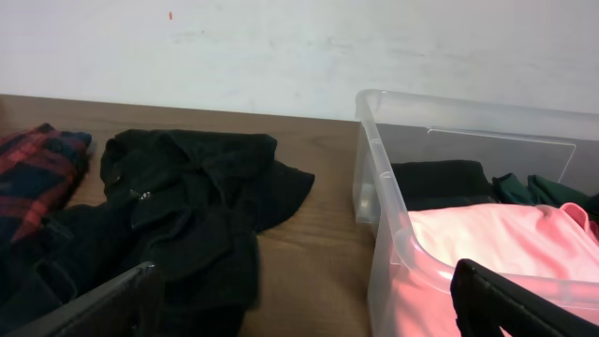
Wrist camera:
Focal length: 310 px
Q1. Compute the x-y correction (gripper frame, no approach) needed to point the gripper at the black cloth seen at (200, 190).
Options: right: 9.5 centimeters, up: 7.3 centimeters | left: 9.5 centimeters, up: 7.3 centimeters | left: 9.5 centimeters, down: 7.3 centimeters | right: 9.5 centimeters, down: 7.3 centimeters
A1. left: 9.5 centimeters, down: 7.3 centimeters

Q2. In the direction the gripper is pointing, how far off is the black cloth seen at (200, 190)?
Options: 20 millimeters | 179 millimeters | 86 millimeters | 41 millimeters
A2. 179 millimeters

